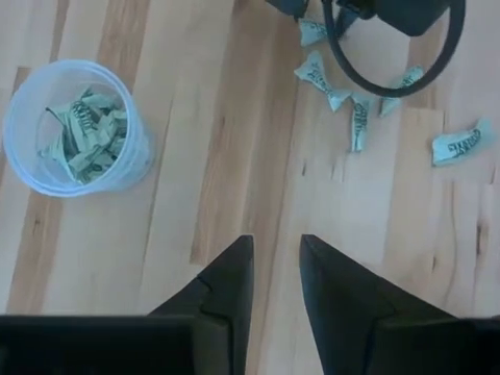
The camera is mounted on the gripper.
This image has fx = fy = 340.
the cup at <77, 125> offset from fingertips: left 14.9 centimetres, up 0.8 centimetres, forward 18.4 centimetres
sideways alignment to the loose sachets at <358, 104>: right 9.5 centimetres
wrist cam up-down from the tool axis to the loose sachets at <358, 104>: up 2.0 centimetres
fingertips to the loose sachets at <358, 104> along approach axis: 22.4 centimetres
